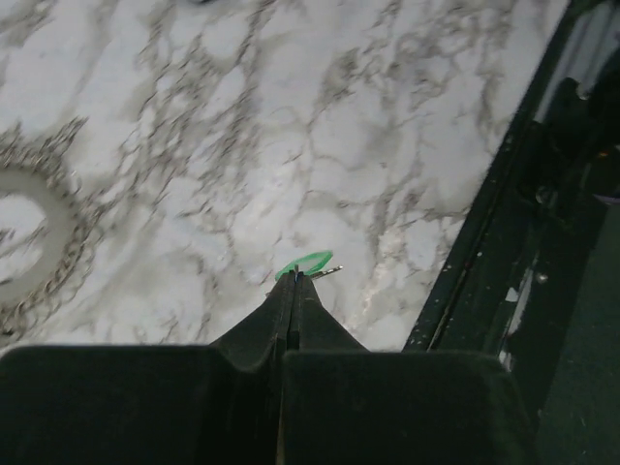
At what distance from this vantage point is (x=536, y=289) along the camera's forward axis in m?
0.406

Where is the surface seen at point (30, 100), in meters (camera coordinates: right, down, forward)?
(-0.268, -0.130, 0.356)

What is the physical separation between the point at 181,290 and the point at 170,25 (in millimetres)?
289

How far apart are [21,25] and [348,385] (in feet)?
1.650

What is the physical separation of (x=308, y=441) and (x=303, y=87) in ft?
1.415

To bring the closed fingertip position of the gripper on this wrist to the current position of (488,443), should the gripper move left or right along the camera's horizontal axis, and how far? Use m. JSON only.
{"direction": "right", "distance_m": 0.020}

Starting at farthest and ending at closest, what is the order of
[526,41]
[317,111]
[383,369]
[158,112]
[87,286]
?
[526,41] > [317,111] > [158,112] > [87,286] > [383,369]

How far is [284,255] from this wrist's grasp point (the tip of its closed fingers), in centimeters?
21.6

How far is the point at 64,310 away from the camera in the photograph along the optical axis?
31.4cm

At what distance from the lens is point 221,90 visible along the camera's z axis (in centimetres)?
39.9

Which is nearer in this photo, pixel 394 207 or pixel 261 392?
pixel 261 392

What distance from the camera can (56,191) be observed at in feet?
1.102

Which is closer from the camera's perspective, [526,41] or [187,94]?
[187,94]

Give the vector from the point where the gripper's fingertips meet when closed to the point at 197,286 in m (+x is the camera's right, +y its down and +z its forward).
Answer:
(-0.097, 0.025, 0.191)

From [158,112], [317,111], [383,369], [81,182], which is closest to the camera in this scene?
[383,369]

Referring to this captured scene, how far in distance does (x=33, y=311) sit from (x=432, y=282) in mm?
361

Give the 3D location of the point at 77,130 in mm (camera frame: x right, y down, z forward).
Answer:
(-224, -101, 357)

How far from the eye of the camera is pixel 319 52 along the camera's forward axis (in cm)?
43.8

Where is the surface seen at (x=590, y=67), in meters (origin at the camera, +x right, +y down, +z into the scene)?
(0.388, -0.237, 0.524)

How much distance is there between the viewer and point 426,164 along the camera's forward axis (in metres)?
0.425

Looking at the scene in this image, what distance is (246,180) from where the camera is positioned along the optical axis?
0.377 metres

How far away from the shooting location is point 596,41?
1.772 ft

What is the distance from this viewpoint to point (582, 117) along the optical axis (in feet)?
1.361

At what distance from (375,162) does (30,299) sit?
13.56 inches

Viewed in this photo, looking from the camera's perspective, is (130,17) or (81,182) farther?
(130,17)

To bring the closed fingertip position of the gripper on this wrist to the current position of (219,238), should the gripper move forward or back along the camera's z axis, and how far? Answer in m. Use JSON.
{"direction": "forward", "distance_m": 0.207}

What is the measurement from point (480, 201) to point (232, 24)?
0.346 meters
